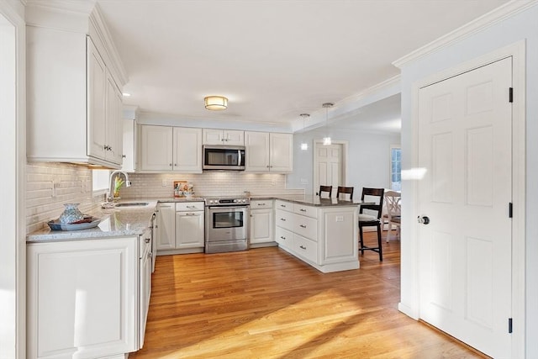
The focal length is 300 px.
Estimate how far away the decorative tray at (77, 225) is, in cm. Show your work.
Opposite edges: (48, 226), (100, 222)
Real size ≈ 34.5 cm
Apparent size = sqrt((100 - 48)^2 + (226 - 222)^2) = 52 px
Depth = focal length * real size / apparent size = 300 * 34.5 / 52 = 199.0 cm
